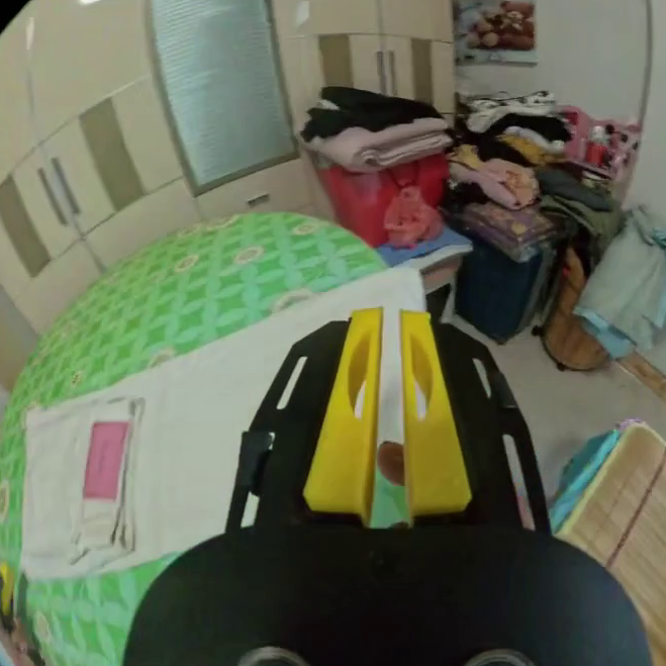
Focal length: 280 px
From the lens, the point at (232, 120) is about 908 mm away.
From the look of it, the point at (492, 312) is 1214 mm from the camera.
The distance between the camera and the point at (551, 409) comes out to 956 mm.
